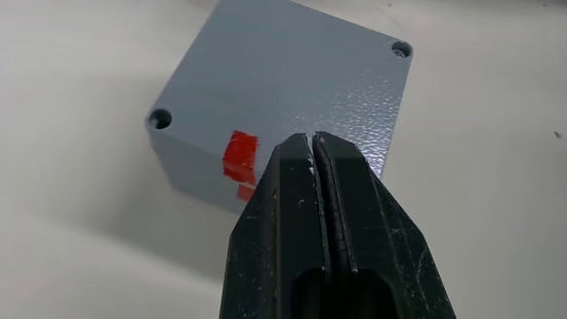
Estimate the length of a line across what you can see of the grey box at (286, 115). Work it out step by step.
Real size ~ 7.3 cm
Endpoints: (172, 75), (388, 151)
Size in pixels = sqrt((388 - 172)**2 + (151 - 75)**2) = 229 px
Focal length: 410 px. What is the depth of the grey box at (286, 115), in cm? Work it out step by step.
Depth = focal length * real size / size in pixels = 410 * 7.3 / 229 = 13.1 cm
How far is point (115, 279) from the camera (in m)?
0.158
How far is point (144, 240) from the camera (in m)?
0.166
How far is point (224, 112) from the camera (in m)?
0.130
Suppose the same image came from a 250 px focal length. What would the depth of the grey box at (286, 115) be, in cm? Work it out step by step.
Depth = focal length * real size / size in pixels = 250 * 7.3 / 229 = 8.0 cm
